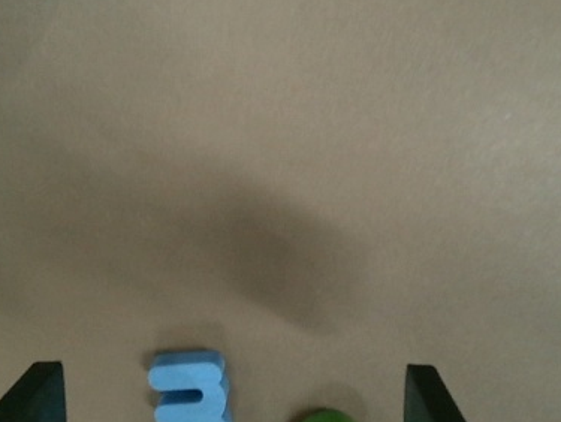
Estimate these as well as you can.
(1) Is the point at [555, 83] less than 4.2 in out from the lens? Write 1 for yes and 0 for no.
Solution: 0
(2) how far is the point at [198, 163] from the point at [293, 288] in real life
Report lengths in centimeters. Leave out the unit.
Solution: 5.0
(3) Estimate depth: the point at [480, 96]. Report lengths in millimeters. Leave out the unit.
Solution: 171
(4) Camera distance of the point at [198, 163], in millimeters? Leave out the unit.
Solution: 176
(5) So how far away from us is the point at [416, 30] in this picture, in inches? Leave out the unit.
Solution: 6.5
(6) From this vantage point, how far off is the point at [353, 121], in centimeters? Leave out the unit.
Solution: 17.3
